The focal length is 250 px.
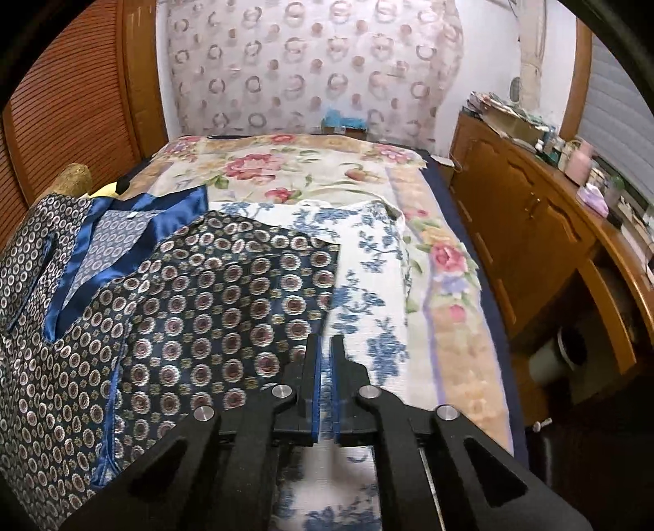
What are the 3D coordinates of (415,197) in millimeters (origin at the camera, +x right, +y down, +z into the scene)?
(327, -292, 842)

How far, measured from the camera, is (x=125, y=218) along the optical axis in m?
0.26

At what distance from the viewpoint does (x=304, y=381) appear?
8.5 centimetres

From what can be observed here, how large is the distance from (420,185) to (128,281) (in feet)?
3.30

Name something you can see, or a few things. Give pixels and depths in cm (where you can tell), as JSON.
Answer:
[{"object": "wooden cabinet", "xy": [531, 228], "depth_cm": 82.1}, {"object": "floral bedspread", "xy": [388, 286], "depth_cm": 20.7}, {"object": "wooden wardrobe", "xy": [61, 114]}]

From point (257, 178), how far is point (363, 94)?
1230 mm

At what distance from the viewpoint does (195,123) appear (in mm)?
1620

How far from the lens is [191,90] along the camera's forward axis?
139.5cm

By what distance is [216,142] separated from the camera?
1123 mm

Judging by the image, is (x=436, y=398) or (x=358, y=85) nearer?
(x=436, y=398)

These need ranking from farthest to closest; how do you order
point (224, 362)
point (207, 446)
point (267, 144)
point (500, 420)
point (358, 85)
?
point (358, 85) > point (267, 144) > point (500, 420) > point (224, 362) > point (207, 446)

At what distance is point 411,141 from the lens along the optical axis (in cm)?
163.5

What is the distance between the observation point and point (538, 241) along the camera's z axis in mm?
780

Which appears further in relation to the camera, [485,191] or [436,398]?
[485,191]

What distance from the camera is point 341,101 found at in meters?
1.50

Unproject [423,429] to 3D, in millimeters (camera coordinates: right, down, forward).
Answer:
(30, 46, 63)

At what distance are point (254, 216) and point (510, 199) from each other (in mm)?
1279

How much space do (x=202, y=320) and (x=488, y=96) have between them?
1.75m
